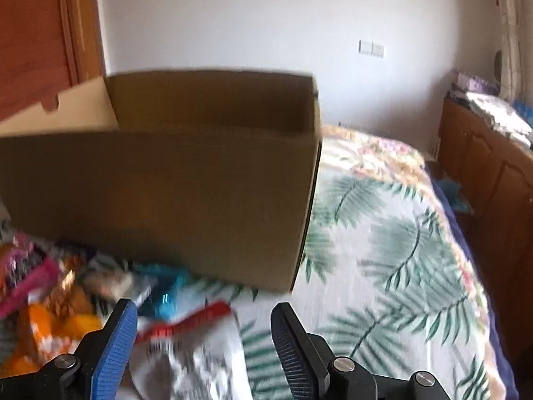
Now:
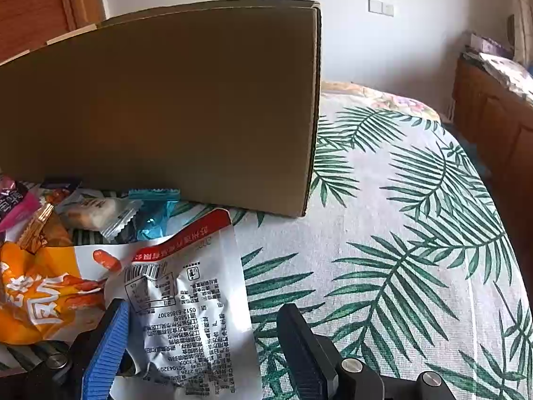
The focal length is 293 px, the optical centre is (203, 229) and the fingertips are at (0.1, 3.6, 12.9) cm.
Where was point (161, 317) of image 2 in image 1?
[183, 384]
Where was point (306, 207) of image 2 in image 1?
[294, 284]
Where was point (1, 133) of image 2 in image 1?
[16, 192]
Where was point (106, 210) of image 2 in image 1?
[124, 284]
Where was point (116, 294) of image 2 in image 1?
[144, 363]
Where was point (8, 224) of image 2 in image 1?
[30, 286]
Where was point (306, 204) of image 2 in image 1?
[293, 285]
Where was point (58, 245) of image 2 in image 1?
[84, 314]
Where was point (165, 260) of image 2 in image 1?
[180, 338]
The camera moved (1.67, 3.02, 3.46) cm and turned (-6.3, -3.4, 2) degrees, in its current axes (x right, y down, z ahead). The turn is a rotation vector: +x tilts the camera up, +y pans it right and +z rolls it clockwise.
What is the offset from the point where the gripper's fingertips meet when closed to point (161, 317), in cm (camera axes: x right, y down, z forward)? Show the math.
Same point in image 1: (183, 384)
Lens distortion: significant, but it mostly cancels in the depth
With the camera's turn undone = (183, 384) rotated by (6.3, 3.4, -2) degrees = (206, 345)
Parallax in x = 206 − 161 = 45 px
Pixels from centre = 206 − 203 = 3 px
Depth = (focal length × move right − pixels from centre × move ahead) / parallax = (293 × 1.67 − 3 × 3.46) / 45 = (489.31 − 10.38) / 45 = 478.93 / 45 = 10.6 cm
Right of the camera = (x − centre x) × depth / focal length = (161 − 203) × 10.6 / 293 = -1.5 cm
Down from the camera = (y − centre y) × depth / focal length = (317 − 229) × 10.6 / 293 = 3.2 cm
Offset = (right, down, depth) − fingertips = (-1.5, 3.2, 10.6) − (0.1, 3.6, 12.9) = (-1.6, -0.4, -2.3) cm
Between the fingers? yes
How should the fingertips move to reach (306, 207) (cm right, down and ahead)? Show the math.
Same point in image 1: (294, 284)
Lens distortion: too large to triangulate
Estimated depth ≈ 16.9 cm
Right of the camera ≈ 6.2 cm
Down from the camera ≈ -1.4 cm
Offset = (right, down, depth) − fingertips = (6.2, -1.4, 16.9) − (0.1, 3.6, 12.9) = (6.1, -5.0, 4.0) cm
Between the fingers? no
